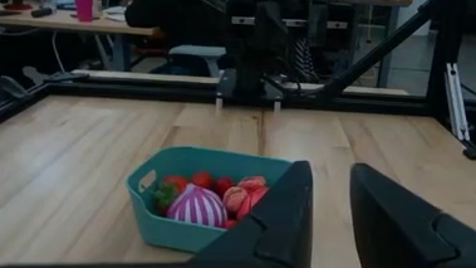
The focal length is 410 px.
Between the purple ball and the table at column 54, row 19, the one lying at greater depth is the table.
